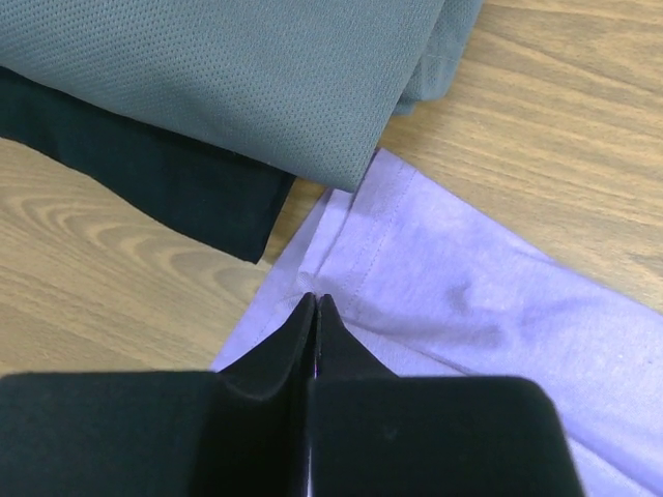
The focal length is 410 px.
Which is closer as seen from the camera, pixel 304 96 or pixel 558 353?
pixel 304 96

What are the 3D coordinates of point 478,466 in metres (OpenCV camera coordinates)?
(0.010, 0.015, 0.029)

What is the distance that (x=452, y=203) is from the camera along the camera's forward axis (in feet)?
0.638

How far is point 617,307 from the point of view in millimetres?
180

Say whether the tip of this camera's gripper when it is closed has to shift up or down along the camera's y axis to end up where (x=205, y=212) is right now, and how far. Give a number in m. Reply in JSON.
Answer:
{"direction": "up", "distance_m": 0.036}

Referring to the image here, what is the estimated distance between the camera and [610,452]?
181mm

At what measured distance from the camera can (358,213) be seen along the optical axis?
0.200 metres

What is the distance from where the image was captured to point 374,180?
19.7 cm

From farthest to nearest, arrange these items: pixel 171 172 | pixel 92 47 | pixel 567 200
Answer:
pixel 567 200 → pixel 171 172 → pixel 92 47

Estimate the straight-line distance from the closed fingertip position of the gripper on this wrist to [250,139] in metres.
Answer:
0.062

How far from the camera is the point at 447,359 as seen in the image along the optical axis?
0.189m

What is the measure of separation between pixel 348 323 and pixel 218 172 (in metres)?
0.094

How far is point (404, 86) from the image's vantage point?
0.125 m

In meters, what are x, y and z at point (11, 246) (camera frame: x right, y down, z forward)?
(-0.183, -0.004, 0.228)

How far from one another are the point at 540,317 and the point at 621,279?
0.045 meters

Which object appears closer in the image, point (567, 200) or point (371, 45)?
point (371, 45)

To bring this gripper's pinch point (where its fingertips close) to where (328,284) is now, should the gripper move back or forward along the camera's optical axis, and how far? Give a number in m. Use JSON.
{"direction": "forward", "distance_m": 0.051}

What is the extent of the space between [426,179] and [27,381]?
0.182m

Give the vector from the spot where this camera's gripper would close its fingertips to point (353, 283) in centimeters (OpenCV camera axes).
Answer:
(1.6, -0.4, 5.1)

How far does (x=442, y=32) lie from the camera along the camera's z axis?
142mm

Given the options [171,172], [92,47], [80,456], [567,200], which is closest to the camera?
[80,456]

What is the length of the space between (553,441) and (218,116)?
0.118 m

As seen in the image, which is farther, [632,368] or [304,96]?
[632,368]

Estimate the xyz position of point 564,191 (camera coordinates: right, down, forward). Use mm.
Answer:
(111, -30, 194)

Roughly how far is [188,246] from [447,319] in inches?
5.42

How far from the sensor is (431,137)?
20.2cm

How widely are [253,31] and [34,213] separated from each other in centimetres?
19.0
